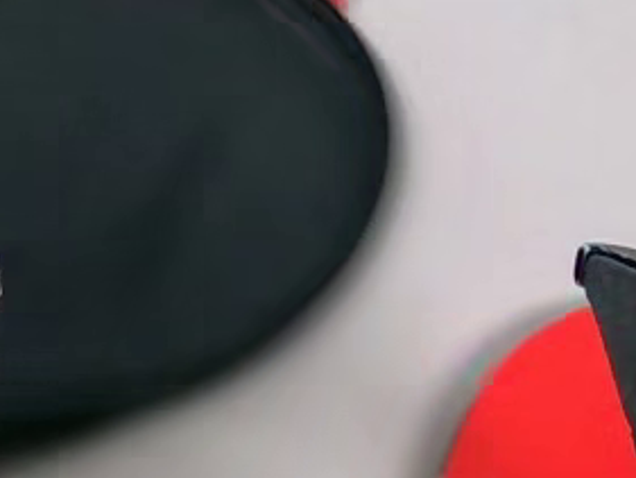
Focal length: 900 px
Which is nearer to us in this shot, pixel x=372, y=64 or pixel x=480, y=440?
pixel x=480, y=440

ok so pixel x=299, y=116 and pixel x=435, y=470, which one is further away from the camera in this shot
pixel x=299, y=116

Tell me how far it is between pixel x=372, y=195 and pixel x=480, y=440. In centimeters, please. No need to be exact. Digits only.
7

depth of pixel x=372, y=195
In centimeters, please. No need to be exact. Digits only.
24

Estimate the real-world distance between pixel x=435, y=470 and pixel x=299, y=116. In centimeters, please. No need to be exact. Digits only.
10

